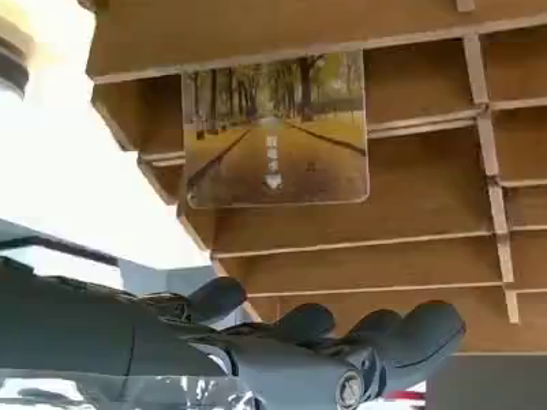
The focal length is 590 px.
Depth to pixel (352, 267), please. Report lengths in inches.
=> Around 8.2in
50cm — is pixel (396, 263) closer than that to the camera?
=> Yes
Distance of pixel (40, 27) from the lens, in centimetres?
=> Around 27.6cm
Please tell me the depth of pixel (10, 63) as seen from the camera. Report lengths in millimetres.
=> Around 288mm
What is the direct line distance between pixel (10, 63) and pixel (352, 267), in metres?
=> Around 0.195m
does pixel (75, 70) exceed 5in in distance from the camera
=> Yes
